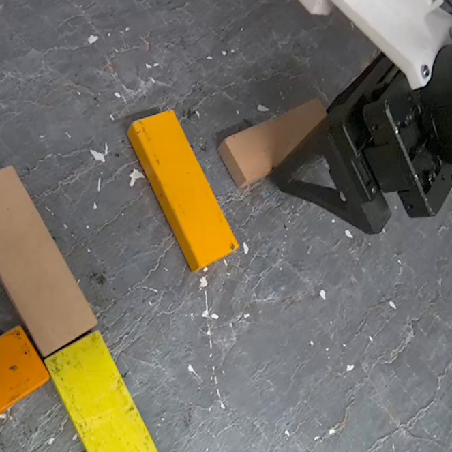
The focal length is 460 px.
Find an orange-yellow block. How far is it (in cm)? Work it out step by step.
Location: (183, 189)
Edges: (146, 117), (216, 261)
Size in pixels = √((216 - 146)² + (261 - 117)²) = 160 px
Real size ≈ 9.0 cm
Depth = focal length · real size / size in pixels = 460 · 9.0 / 160 = 25.9 cm
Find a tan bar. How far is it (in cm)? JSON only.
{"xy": [26, 260], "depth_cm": 22.4}
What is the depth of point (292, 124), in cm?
31.5
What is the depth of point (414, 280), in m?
0.339
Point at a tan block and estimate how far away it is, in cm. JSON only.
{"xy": [265, 141], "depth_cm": 30.4}
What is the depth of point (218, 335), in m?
0.267
